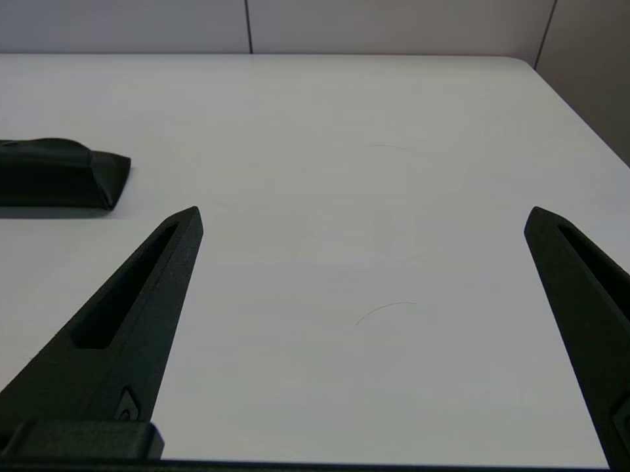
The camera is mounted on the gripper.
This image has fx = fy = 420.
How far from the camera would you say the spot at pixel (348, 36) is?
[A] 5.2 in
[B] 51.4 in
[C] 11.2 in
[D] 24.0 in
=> [D] 24.0 in
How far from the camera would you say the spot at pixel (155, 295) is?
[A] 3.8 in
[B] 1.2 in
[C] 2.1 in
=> [A] 3.8 in
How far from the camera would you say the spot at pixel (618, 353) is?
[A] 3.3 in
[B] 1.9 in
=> [A] 3.3 in
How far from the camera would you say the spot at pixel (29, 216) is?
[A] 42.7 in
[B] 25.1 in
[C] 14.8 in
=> [C] 14.8 in
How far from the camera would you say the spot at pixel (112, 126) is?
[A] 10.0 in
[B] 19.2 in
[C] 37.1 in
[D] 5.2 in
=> [B] 19.2 in
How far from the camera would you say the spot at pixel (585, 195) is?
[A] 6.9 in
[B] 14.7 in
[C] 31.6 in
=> [B] 14.7 in
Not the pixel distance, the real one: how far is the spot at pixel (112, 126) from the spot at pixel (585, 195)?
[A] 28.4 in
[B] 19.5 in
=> [B] 19.5 in
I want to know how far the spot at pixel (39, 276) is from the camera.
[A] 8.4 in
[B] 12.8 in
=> [B] 12.8 in
